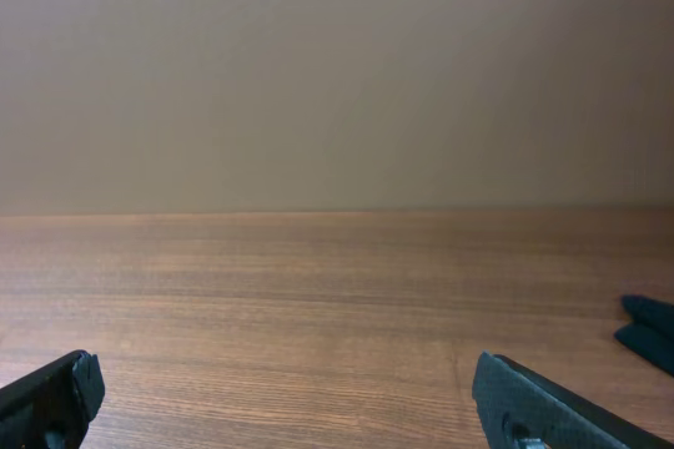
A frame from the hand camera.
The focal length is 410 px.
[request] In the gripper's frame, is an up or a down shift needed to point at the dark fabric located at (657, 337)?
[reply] down
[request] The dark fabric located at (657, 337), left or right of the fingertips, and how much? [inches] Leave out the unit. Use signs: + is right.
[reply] 12.2
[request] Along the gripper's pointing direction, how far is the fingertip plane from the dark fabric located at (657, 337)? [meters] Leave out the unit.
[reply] 0.198
